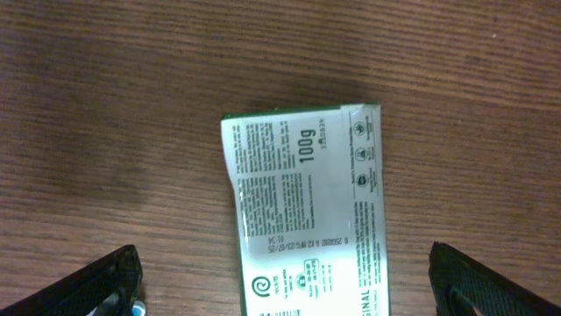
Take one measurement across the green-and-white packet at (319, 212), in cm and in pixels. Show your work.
Physical size ≈ 5.1 cm
Edge pixels: (237, 216), (383, 209)
Size in the image = √((383 - 237)² + (216 - 209)²) = 146 px
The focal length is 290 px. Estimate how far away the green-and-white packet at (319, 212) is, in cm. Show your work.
Distance from the camera = focal length · physical size / size in the image = 290 · 5.1 / 146 = 10.1 cm
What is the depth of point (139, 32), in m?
0.115
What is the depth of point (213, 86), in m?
0.119
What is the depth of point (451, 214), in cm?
13.4
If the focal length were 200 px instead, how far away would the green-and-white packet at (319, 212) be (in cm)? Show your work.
Distance from the camera = focal length · physical size / size in the image = 200 · 5.1 / 146 = 7.0 cm
